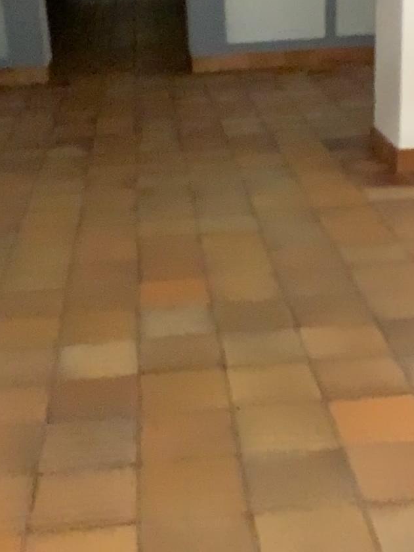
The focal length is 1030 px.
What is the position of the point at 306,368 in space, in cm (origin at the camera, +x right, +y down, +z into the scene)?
(29, 27, 300)

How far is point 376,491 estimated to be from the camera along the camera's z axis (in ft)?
7.85

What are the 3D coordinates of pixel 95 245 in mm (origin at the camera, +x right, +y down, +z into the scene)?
(-443, -121, 4091)

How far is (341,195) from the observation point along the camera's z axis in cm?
458

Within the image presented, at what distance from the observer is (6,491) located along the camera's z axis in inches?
97.4

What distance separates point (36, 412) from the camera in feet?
9.32

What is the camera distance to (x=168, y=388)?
116 inches

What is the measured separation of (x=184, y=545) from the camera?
2.23 meters

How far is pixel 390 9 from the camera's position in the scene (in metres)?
4.71

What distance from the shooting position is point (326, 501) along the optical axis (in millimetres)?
2368

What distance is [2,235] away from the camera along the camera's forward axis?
4259 millimetres

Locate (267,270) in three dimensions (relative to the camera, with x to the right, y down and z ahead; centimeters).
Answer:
(22, -2, 376)
